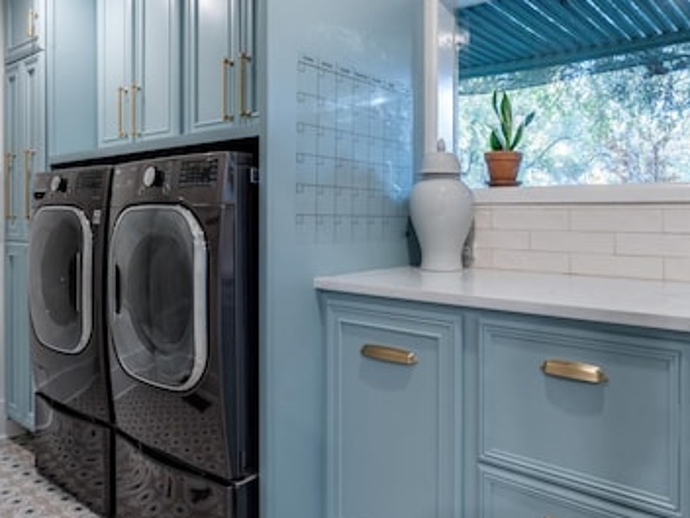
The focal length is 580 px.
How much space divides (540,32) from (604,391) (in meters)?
2.10

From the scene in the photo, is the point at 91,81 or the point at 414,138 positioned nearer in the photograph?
the point at 414,138

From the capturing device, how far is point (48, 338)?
2.46 meters

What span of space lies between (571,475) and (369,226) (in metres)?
1.05

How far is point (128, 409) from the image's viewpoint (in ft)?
6.71

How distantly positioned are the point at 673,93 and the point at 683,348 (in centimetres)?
155

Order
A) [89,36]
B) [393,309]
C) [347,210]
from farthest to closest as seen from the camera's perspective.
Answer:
[89,36]
[347,210]
[393,309]

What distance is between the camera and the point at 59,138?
2775mm

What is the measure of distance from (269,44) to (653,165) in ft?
4.89

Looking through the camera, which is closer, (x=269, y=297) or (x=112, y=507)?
(x=269, y=297)

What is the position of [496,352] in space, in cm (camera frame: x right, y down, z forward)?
(39, 23, 144)

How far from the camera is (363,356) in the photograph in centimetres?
174

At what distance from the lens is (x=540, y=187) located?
6.60 feet

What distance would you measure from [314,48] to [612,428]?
1.37 m

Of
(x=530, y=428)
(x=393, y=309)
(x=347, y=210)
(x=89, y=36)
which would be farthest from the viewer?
(x=89, y=36)

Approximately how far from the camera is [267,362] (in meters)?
1.70

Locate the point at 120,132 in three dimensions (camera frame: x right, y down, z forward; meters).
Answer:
(-1.01, -0.58, 2.70)

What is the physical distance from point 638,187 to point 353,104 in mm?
970

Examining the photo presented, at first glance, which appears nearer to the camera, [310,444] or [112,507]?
[310,444]

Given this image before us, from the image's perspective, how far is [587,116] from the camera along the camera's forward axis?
2.32 metres

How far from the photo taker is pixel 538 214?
202cm

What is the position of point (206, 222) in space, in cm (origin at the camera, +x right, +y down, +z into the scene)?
(-39, -11, 168)

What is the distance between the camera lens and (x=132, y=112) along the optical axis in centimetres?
263
